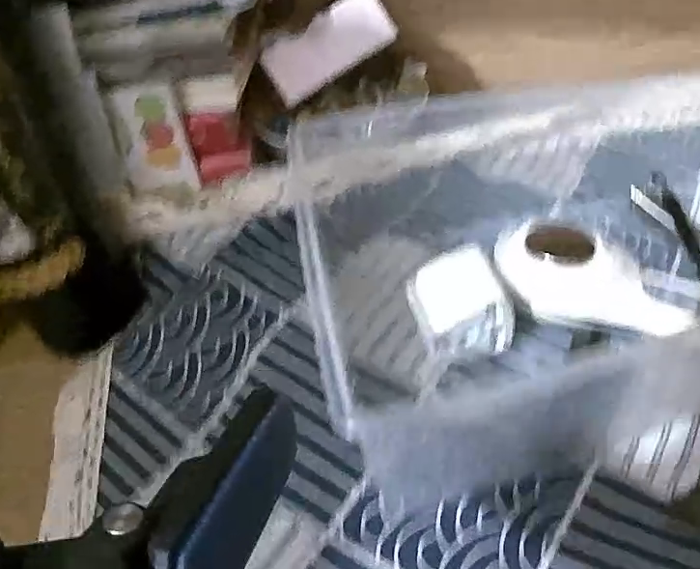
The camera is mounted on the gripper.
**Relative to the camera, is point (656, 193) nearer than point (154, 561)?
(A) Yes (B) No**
(B) No

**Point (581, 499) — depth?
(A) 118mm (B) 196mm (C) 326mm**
(B) 196mm

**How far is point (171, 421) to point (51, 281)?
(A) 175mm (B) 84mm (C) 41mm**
(B) 84mm

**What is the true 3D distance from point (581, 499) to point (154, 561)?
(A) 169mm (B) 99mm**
(A) 169mm

